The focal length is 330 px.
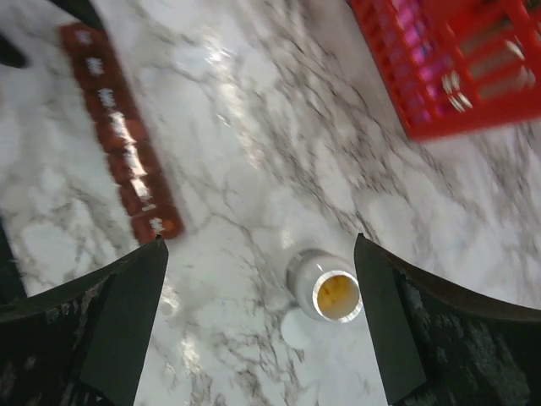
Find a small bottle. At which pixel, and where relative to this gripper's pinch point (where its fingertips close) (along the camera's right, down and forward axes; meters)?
(325,291), offset (0.045, 0.045, 0.099)

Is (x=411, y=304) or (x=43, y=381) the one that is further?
(x=411, y=304)

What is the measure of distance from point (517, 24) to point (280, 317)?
265mm

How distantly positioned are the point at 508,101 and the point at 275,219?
0.635ft

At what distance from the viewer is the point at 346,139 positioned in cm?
31.8

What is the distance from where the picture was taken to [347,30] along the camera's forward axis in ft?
1.061

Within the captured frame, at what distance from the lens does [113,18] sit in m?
0.304

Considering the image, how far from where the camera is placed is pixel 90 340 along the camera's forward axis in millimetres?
87

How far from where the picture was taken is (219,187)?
305 mm

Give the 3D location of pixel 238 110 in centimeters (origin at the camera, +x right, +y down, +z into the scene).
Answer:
(-3.2, -8.8, 31.0)

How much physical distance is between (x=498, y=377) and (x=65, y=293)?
102 mm

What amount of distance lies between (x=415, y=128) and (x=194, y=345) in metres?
0.277

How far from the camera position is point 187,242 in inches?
11.84

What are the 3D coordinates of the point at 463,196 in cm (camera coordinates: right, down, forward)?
(19.0, -0.8, 32.7)

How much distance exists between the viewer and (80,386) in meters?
0.083

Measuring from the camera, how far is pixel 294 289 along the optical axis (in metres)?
0.278

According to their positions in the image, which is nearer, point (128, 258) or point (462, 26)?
point (128, 258)

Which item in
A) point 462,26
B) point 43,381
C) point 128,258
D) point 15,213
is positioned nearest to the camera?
point 43,381
